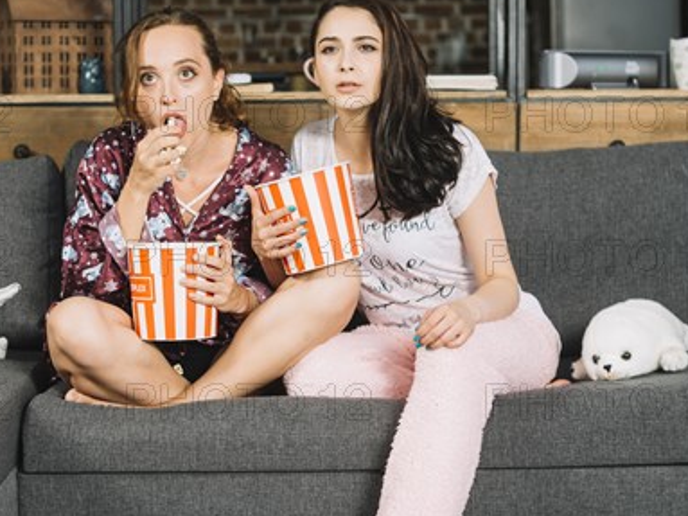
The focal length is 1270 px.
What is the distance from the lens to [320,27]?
218 centimetres

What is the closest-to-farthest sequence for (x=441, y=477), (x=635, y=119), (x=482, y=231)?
1. (x=441, y=477)
2. (x=482, y=231)
3. (x=635, y=119)

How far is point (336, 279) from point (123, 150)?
487 millimetres

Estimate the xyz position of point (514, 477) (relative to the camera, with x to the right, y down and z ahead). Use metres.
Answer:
(0.26, 0.34, 1.98)

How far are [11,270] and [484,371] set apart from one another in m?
1.02

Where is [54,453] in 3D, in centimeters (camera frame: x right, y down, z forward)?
(-45, 30, 195)

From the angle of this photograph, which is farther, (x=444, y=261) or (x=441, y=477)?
(x=444, y=261)

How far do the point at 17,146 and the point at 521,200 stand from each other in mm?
1133

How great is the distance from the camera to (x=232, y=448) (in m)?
1.95

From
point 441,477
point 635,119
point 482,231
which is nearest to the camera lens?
point 441,477

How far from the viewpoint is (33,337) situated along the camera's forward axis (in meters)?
2.47

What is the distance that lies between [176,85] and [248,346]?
467 mm

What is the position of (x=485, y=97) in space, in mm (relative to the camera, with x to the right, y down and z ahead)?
(314, -354, 2819)

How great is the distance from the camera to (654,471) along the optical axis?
200 centimetres

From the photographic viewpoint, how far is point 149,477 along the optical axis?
6.41 feet

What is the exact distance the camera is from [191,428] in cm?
195

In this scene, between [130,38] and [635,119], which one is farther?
[635,119]

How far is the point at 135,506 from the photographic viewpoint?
195cm

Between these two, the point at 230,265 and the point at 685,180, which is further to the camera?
the point at 685,180

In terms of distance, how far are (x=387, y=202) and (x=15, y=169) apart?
2.69ft

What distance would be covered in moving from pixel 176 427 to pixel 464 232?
61cm

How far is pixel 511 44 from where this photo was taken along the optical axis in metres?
2.80

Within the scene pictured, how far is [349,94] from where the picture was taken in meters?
2.17
